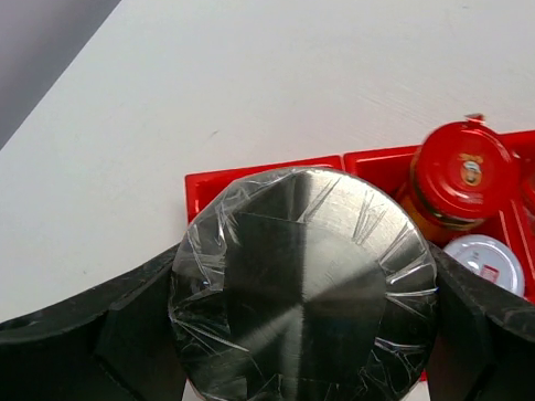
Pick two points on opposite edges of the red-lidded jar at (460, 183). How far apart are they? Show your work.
Actual size ≈ 6.1 cm
Edges: (427, 139), (486, 217)
Size in the image = √((486 - 427)² + (217 - 139)²) = 98 px
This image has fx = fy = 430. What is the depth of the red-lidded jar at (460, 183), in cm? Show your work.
Distance = focal length × actual size / size in the image = 430 × 6.1 / 98 = 26.8 cm
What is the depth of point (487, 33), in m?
0.464
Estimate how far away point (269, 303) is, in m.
0.105
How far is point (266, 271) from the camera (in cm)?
10.6
